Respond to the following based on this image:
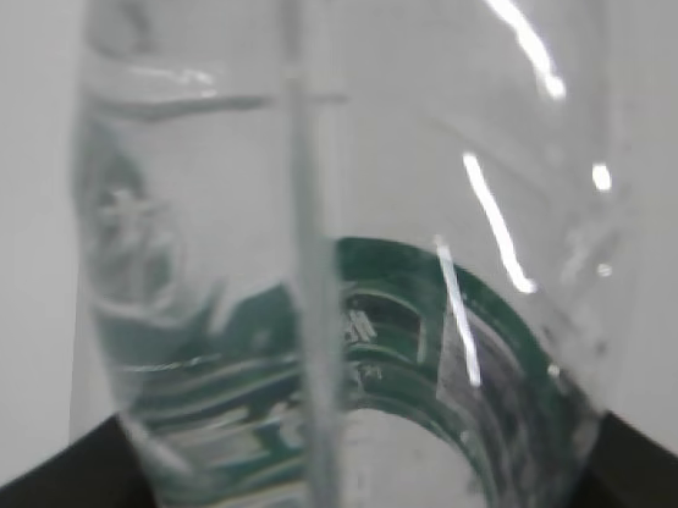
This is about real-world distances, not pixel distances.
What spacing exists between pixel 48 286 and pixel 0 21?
0.506ft

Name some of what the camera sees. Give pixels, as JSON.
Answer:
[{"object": "Nongfu Spring water bottle", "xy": [335, 268]}]

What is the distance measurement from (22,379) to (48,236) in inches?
3.43

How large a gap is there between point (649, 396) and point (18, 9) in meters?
0.43

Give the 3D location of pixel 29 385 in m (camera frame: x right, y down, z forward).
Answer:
(-0.177, 0.075, 0.356)

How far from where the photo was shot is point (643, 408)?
35.8 centimetres

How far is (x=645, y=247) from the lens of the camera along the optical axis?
0.36 metres

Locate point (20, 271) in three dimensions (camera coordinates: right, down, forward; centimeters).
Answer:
(-18.0, 1.0, 34.8)

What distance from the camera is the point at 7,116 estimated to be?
33.8 centimetres

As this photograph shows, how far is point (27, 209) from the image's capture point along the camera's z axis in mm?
357

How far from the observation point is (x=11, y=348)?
338 millimetres

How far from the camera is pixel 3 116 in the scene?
13.15 inches

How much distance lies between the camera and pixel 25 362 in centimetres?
35.2

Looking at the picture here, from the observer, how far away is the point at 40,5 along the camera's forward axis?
376 millimetres

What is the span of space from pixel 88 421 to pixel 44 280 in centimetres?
9.8
